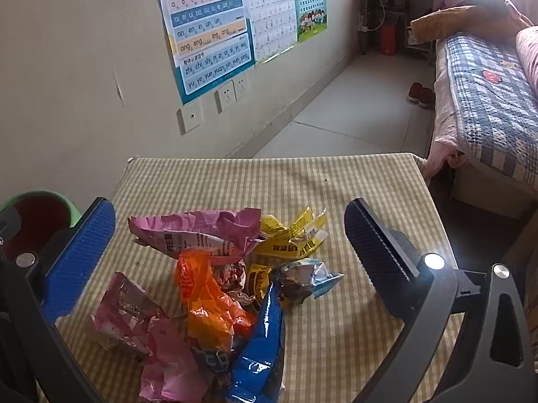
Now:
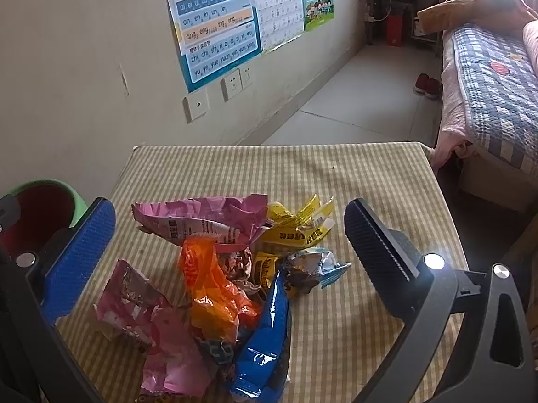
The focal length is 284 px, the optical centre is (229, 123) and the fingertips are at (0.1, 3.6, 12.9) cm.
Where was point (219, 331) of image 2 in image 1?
[214, 341]
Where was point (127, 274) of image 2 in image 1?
[124, 285]
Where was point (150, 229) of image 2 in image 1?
[145, 242]
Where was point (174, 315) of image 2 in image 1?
[170, 326]
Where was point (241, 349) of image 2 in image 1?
[236, 358]
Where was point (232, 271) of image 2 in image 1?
[226, 283]
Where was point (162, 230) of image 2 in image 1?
[158, 243]
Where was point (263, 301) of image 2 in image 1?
[257, 312]
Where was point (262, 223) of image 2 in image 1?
[256, 236]
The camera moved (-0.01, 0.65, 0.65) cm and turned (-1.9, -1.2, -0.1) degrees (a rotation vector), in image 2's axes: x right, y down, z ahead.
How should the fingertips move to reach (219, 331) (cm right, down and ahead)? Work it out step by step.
In image 1: (214, 341)
Lens distortion: too large to triangulate
Estimated depth ~ 17.1 cm
Right of the camera ~ -0.8 cm
Down from the camera ~ 15.6 cm
Offset = (right, down, depth) - fingertips = (-0.8, 15.6, 17.1) - (0.1, 3.6, 12.9) = (-0.9, 12.0, 4.2) cm
Would the fingertips close on that exact spot? no
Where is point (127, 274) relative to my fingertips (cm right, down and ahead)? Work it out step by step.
In image 1: (124, 285)
Lens distortion: too large to triangulate
Estimated depth ~ 23.5 cm
Right of the camera ~ -10.0 cm
Down from the camera ~ 14.7 cm
Offset = (right, down, depth) - fingertips = (-10.0, 14.7, 23.5) - (0.1, 3.6, 12.9) = (-10.1, 11.1, 10.6) cm
Would the fingertips close on that exact spot? no
